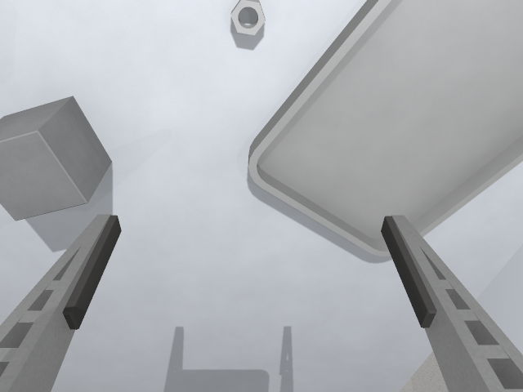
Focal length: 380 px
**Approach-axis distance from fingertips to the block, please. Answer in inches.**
approximately 4.8 inches

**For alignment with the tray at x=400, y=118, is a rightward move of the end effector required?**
yes

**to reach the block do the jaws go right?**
no

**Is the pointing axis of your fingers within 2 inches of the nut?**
yes

